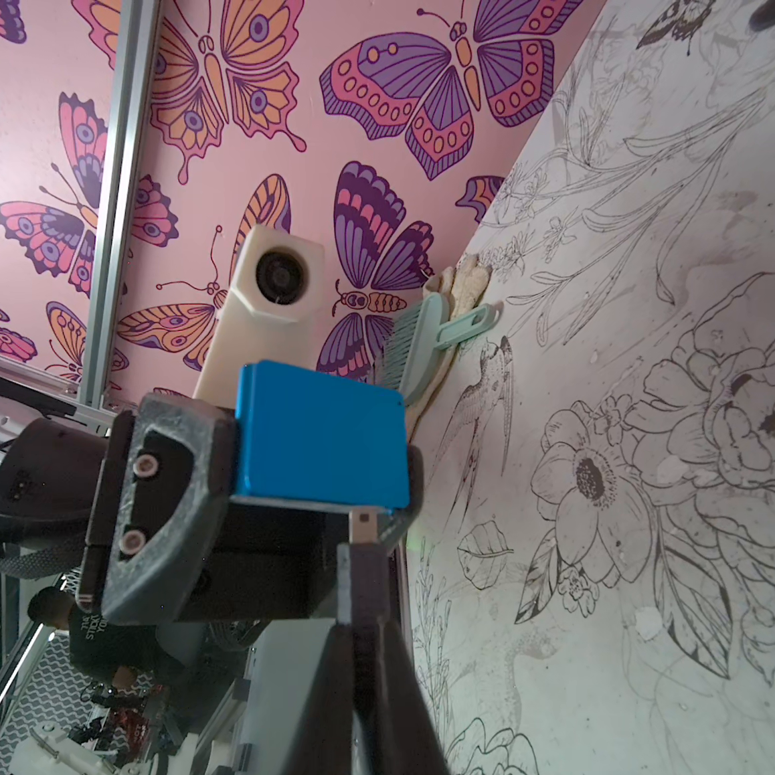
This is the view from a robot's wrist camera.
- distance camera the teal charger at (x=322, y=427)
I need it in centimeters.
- I'd estimate 9.9 cm.
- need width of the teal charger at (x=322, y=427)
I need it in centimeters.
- Best guess: 2.8 cm.
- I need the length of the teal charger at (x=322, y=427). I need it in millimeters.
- I'd say 40 mm.
